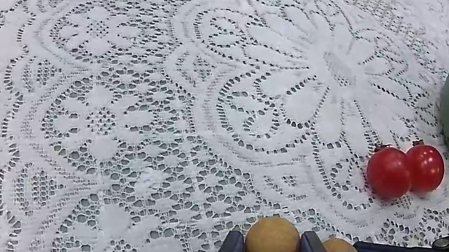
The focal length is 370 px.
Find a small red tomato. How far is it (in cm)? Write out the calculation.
Position in the image: (387, 170)
Endpoints: (381, 148), (395, 199)
Apparent size = √((395 - 381)² + (199 - 148)²) = 53 px
Real size ≈ 3.2 cm
Distance = focal length · real size / apparent size = 370 · 3.2 / 53 = 22.3 cm
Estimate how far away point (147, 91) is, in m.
0.200
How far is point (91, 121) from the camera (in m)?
0.175
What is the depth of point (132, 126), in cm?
18.4
